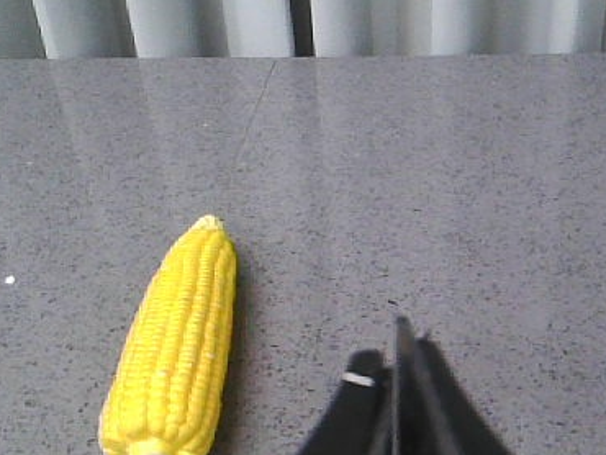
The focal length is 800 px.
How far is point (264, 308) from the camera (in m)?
0.461
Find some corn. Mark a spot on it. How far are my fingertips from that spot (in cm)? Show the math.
Where the fingertips would meet: at (403, 408), depth ≈ 11.7 cm
Corn: at (161, 411), depth ≈ 34.1 cm
Ahead = object depth − fingertip depth = 34.1 − 11.7 = 22.4 cm
Right of the fingertips ≈ -9.6 cm
Down from the fingertips ≈ 6.3 cm
Total distance = √(ahead² + right² + down²) = √(22.4² + (-9.6)² + 6.3²) = 25.2 cm
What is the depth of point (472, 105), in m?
0.671
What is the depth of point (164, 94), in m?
0.705
